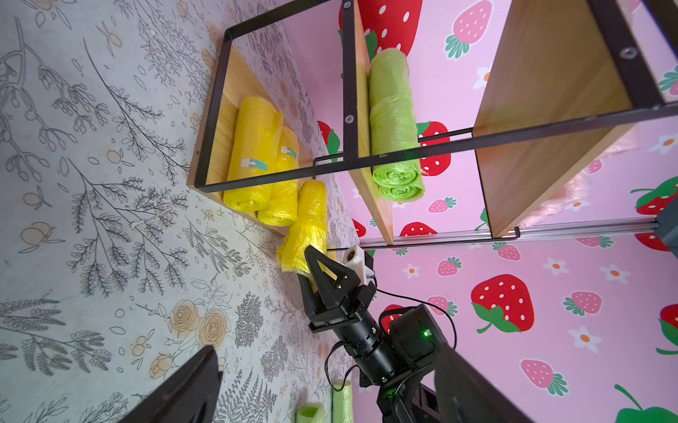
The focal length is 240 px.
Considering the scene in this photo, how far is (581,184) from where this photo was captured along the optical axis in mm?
228

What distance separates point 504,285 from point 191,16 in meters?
0.974

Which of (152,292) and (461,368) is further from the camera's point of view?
(152,292)

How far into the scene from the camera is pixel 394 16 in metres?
0.472

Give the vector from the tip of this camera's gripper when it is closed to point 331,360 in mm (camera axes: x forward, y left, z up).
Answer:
(446, -2, -251)

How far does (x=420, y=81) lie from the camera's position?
1.810ft

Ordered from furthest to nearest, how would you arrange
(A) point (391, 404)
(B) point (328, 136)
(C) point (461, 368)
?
(B) point (328, 136), (A) point (391, 404), (C) point (461, 368)

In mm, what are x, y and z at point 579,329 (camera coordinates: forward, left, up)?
(648, -683, -282)

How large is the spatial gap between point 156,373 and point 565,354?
90.8 centimetres

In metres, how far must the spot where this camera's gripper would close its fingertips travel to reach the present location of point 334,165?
0.132

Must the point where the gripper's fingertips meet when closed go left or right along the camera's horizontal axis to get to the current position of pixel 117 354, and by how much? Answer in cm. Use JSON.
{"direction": "left", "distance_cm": 15.3}

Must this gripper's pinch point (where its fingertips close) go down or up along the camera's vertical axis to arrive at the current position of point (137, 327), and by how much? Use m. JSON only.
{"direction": "down", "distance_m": 0.028}

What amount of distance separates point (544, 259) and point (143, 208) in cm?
105.0

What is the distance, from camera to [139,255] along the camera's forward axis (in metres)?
0.190

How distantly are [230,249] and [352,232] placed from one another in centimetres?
60.1

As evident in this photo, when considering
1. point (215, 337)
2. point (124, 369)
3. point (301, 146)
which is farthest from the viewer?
point (301, 146)

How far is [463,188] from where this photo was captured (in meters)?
0.762

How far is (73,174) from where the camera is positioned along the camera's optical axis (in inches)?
6.20

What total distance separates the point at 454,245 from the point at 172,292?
93.0 centimetres

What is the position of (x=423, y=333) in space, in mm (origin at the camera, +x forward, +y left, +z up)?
(303, -119, -137)

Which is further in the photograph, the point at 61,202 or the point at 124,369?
the point at 124,369

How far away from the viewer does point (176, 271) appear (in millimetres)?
217

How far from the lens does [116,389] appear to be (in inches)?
6.56

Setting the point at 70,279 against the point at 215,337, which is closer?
the point at 70,279

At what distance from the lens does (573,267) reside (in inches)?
29.21

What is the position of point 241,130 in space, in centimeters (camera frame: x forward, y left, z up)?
(27.9, 10.6, 9.9)

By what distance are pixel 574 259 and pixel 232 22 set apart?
107.5 cm
